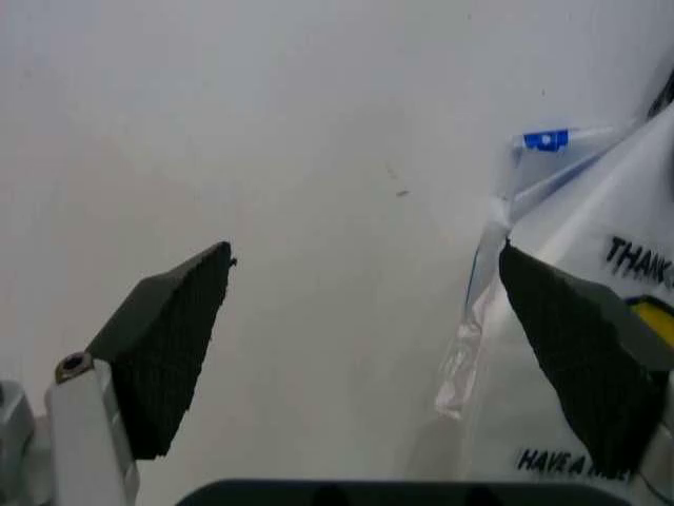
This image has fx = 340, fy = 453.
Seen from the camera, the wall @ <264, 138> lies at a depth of 34.0 centimeters.
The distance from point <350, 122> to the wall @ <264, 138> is 8.5 centimeters.
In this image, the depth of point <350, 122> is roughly 33.6 centimeters.
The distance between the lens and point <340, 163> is 34.3 centimeters.
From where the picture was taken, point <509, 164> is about 33.6 centimeters away.
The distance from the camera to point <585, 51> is 32.0 centimeters.
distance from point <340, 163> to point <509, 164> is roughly 16.6 centimeters
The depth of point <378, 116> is 33.4 centimeters.
